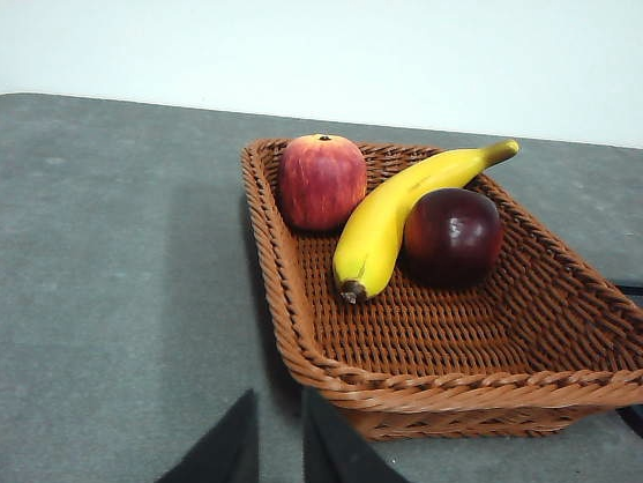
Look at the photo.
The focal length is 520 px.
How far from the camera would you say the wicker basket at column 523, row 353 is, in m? 0.321m.
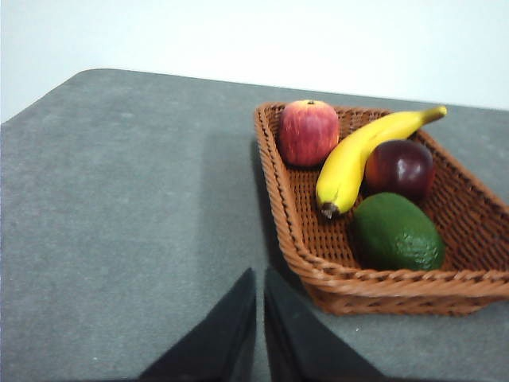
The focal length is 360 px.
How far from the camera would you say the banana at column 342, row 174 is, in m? 0.339m.
